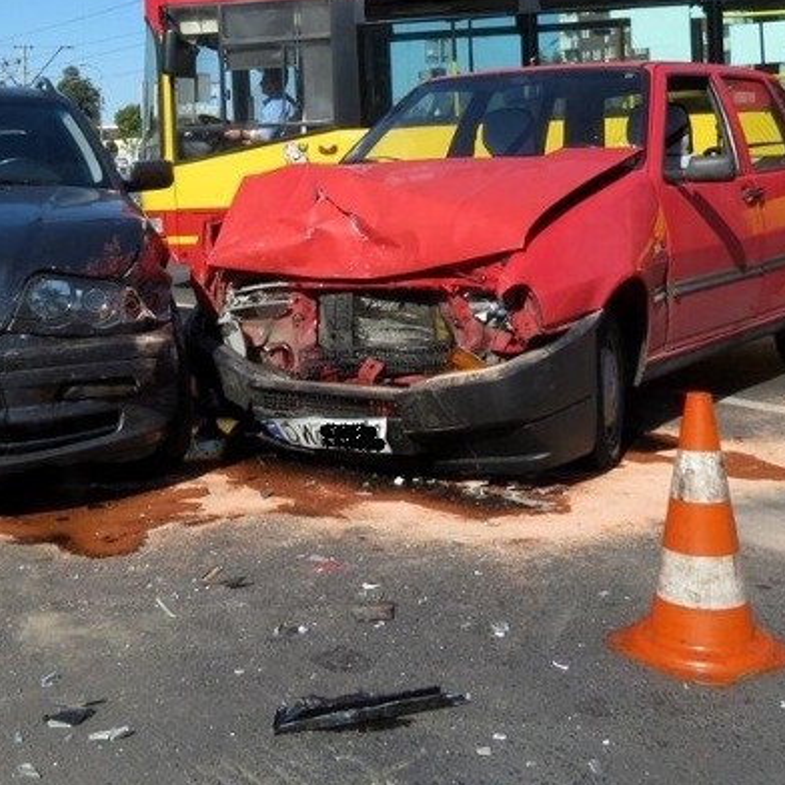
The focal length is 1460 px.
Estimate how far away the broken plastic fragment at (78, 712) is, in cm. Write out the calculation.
Edge pixels: (44, 715), (103, 702)
True size ≈ 14.0 cm
Size in pixels = √((103 - 44)² + (715 - 702)²) = 60 px
Distance = focal length · true size / size in pixels = 1460 · 14.0 / 60 = 340.7 cm
